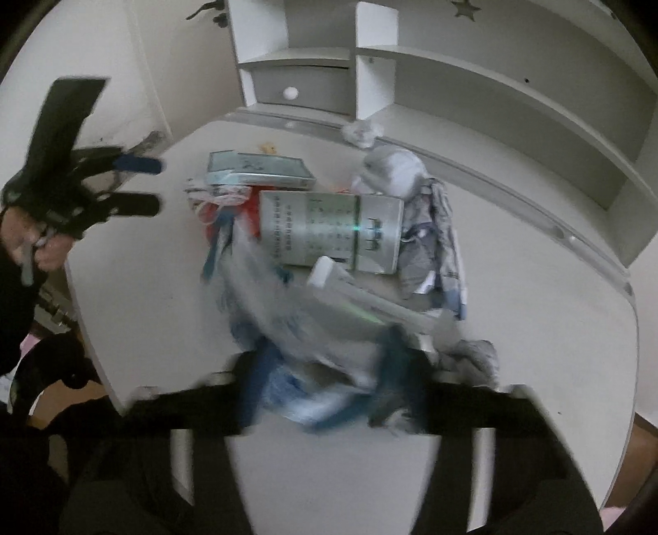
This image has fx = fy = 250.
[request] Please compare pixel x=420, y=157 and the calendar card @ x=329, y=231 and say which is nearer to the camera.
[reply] The calendar card @ x=329, y=231
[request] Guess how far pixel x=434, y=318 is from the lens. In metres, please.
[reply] 0.163 m
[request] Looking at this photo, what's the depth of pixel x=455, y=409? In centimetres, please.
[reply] 6.4 cm
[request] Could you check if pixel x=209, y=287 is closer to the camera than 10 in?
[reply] Yep
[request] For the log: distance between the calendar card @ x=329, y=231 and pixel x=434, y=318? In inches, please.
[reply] 3.7 in
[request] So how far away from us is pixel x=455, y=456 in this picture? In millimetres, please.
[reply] 47 mm
